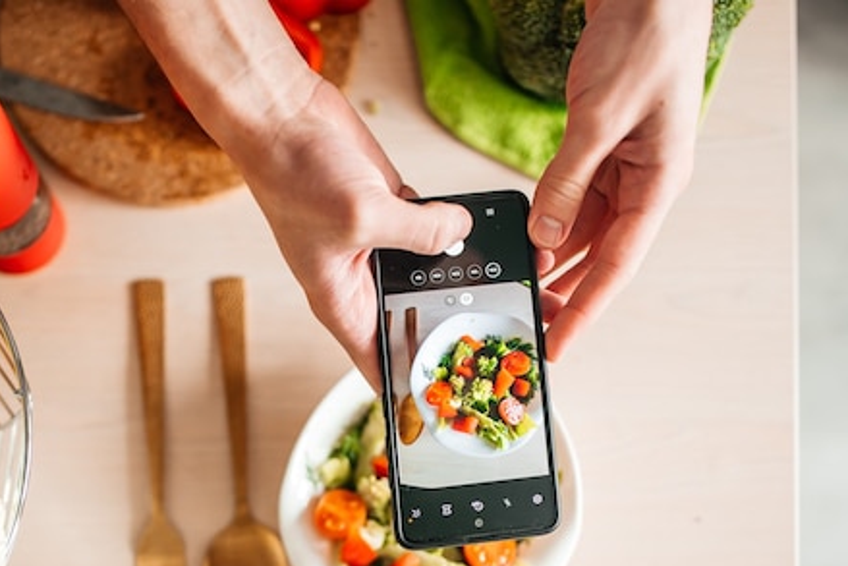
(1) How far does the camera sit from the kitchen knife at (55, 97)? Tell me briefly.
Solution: The estimated depth of the kitchen knife at (55, 97) from the camera is 0.810 m.
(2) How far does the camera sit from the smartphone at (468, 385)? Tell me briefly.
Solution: The estimated depth of the smartphone at (468, 385) from the camera is 0.727 m.
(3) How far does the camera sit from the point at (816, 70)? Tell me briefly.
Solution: The estimated depth of the point at (816, 70) from the camera is 1.035 m.
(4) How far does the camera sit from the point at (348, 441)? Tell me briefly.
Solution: The estimated depth of the point at (348, 441) from the camera is 0.795 m.
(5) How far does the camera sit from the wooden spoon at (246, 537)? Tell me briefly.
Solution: The estimated depth of the wooden spoon at (246, 537) from the camera is 0.808 m.
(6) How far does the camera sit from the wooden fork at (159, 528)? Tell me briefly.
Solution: The estimated depth of the wooden fork at (159, 528) from the camera is 0.811 m.
